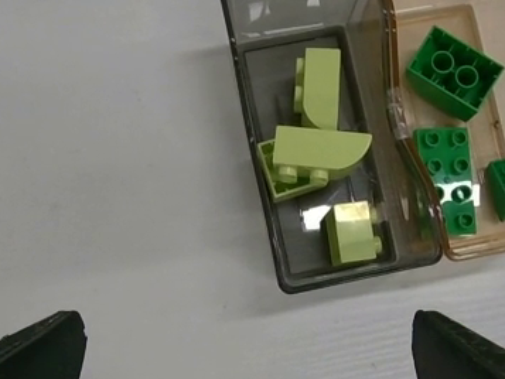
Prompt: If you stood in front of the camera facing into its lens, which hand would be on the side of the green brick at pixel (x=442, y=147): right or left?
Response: Left.

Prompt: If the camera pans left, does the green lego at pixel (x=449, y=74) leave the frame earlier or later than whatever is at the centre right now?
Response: Earlier.

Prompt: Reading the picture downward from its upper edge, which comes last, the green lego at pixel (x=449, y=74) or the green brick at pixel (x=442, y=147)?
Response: The green brick.

